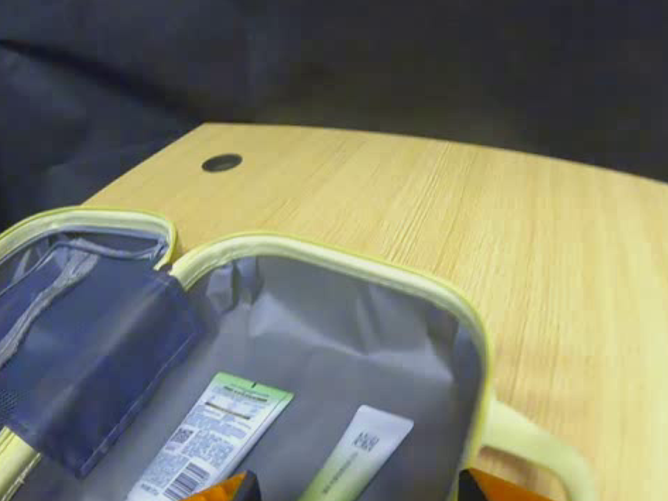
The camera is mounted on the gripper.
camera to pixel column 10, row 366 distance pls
around 28.3 centimetres
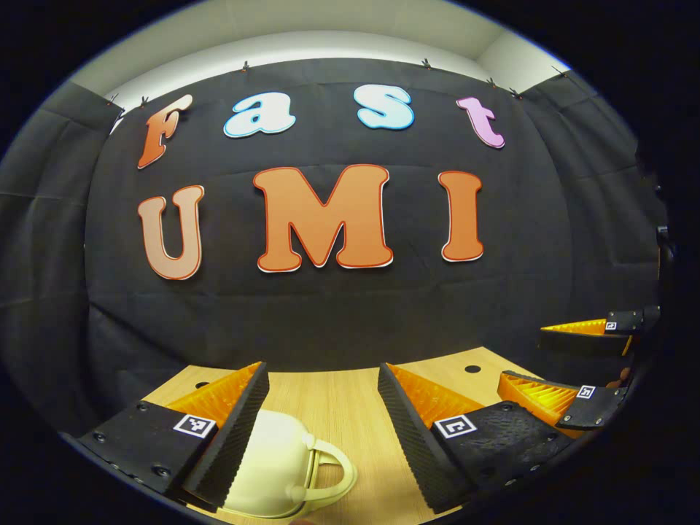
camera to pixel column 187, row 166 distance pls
around 57.8 centimetres
